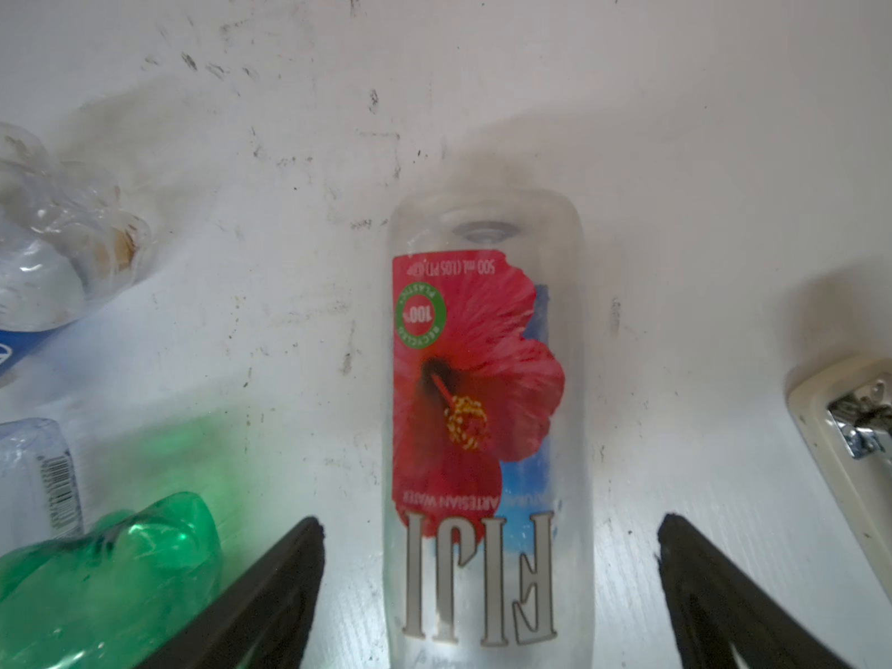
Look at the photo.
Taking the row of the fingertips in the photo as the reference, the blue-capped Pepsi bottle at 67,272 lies above it.
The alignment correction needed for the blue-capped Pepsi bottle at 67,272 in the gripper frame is 15.4 centimetres left and 4.2 centimetres up.
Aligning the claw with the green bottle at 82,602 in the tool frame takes 12.2 centimetres left and 3.3 centimetres down.
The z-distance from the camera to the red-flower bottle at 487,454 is 9.4 centimetres.
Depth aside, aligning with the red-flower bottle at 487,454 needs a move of 0.0 centimetres right and 1.8 centimetres up.
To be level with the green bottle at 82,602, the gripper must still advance 0.5 centimetres.
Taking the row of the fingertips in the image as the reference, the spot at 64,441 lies above it.
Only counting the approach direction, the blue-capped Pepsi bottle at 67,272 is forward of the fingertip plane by 7.1 centimetres.
